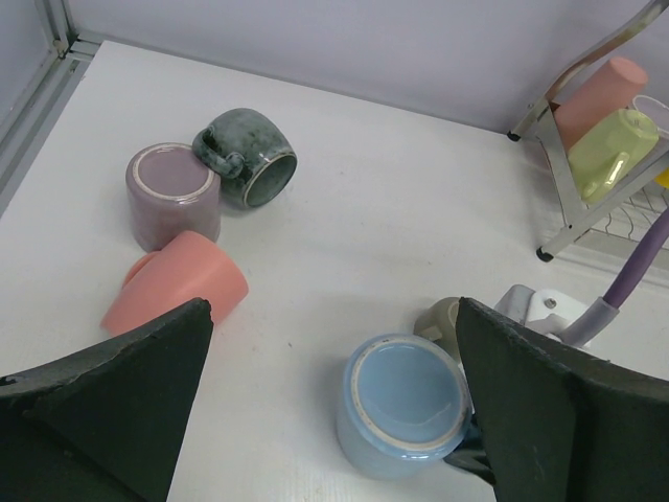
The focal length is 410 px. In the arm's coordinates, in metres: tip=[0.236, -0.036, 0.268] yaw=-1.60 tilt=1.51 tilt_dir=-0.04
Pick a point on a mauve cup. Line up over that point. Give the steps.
Mauve cup: pixel (172, 190)
Spot straight below the gripper: (252, 443)
Error right in the image ≈ -0.105 m
Error up in the image ≈ 0.183 m
Image right, in the arm's axes = (cos(yaw), sin(yaw)) = (cos(-1.60), sin(-1.60)) = (-0.029, -1.000)
Image up, in the arm's axes = (-sin(yaw), cos(yaw)) = (1.000, -0.029)
Move = error right × image right + error up × image up = -0.105 × (-0.029, -1.000) + 0.183 × (1.000, -0.029) = (0.186, 0.100) m
Target = tip + move = (0.236, -0.036) + (0.186, 0.100) = (0.422, 0.064) m
Distance to move = √(0.186² + 0.100²) = 0.211 m
Lined up to begin with (within 0.02 m)? 0.211 ≥ 0.02, so no
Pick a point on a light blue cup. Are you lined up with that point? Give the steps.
Light blue cup: pixel (405, 403)
Spot straight below the gripper: (252, 443)
Error right in the image ≈ 0.101 m
Error up in the image ≈ 0.018 m
Image right, in the arm's axes = (cos(yaw), sin(yaw)) = (cos(-1.60), sin(-1.60)) = (-0.029, -1.000)
Image up, in the arm's axes = (-sin(yaw), cos(yaw)) = (1.000, -0.029)
Move = error right × image right + error up × image up = 0.101 × (-0.029, -1.000) + 0.018 × (1.000, -0.029) = (0.015, -0.102) m
Target = tip + move = (0.236, -0.036) + (0.015, -0.102) = (0.251, -0.138) m
Distance to move = √(0.015² + (-0.102)²) = 0.103 m
Lined up (within 0.02 m)? 0.103 ≥ 0.02, so no
